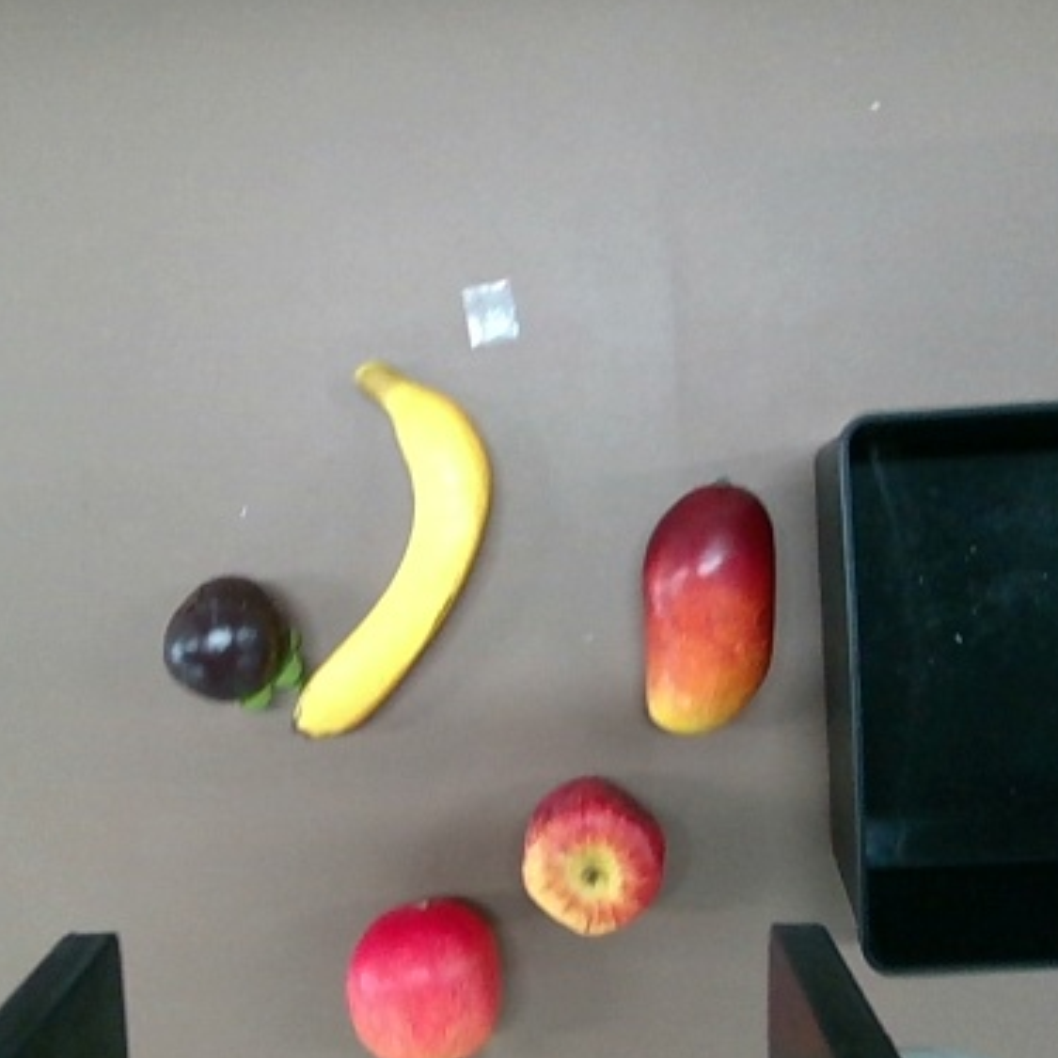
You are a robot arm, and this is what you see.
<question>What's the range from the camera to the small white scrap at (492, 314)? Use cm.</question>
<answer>Roughly 55.5 cm</answer>
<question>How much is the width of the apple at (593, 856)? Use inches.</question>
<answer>Roughly 2.7 in</answer>
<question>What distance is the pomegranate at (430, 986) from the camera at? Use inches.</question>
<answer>Roughly 20.2 in</answer>
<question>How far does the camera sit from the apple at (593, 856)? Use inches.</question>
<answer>Roughly 20.1 in</answer>
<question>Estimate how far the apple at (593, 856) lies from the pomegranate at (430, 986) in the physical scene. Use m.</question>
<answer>Roughly 0.099 m</answer>
